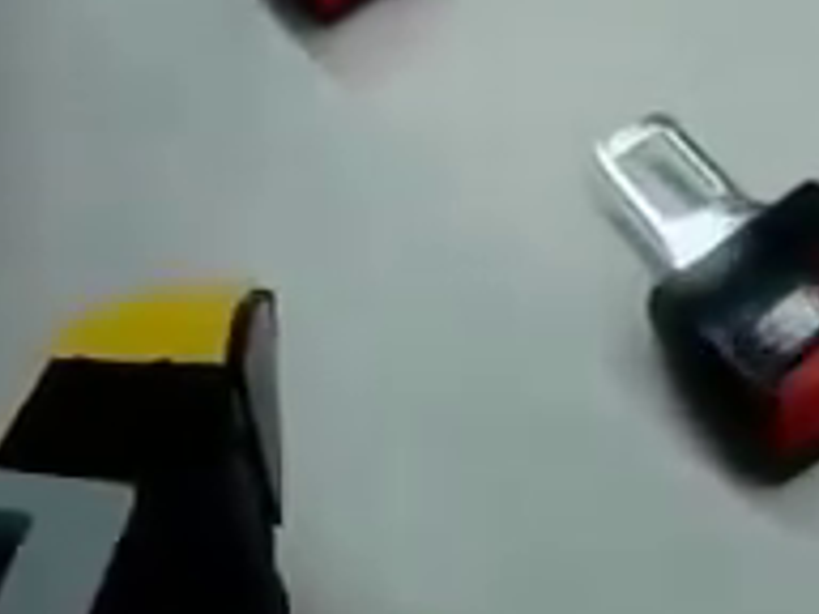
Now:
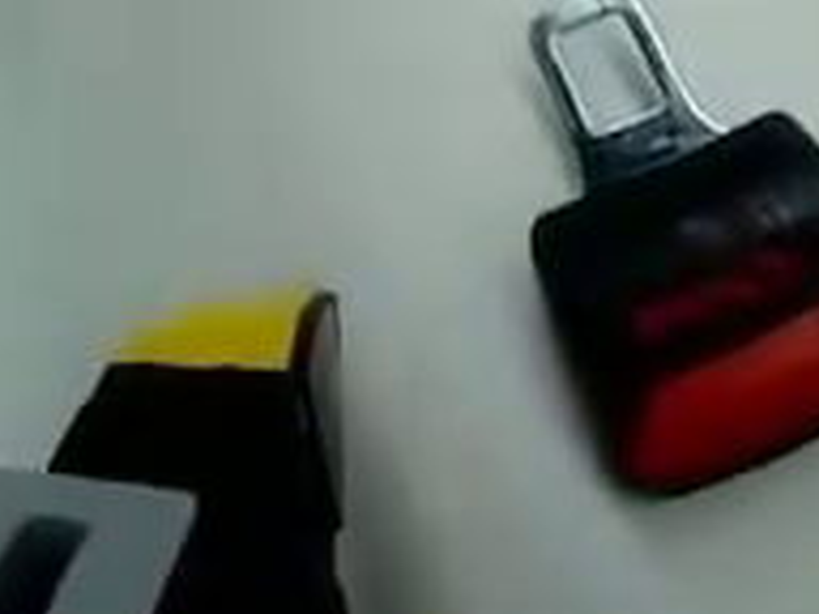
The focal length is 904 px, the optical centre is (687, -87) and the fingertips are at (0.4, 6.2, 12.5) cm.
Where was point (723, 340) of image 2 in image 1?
[809, 346]
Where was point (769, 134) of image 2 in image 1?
[810, 198]
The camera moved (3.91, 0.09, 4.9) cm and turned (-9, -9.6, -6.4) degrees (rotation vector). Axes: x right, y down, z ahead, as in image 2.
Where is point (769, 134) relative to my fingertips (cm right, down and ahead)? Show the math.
Same point in image 1: (810, 198)
Lens distortion: small
Without the rotation = (810, 198) rotated by (9, 9.6, 6.4) degrees = (936, 75)
Parallax in x = 936 − 769 = 167 px
Pixels from centre = 936 − 687 = 249 px
Depth = (focal length × move right − pixels from centre × move ahead) / parallax = (904 × 3.91 − 249 × 4.9) / 167 = (3534.64 − 1220.1) / 167 = 2314.54 / 167 = 13.9 cm
Right of the camera = (x − centre x) × depth / focal length = (769 − 687) × 13.9 / 904 = 1.3 cm
Down from the camera = (y − centre y) × depth / focal length = (134 − (-87)) × 13.9 / 904 = 3.4 cm
Offset = (right, down, depth) − fingertips = (1.3, 3.4, 13.9) − (0.4, 6.2, 12.5) = (0.9, -2.8, 1.4) cm
Would the fingertips close on that exact spot? no
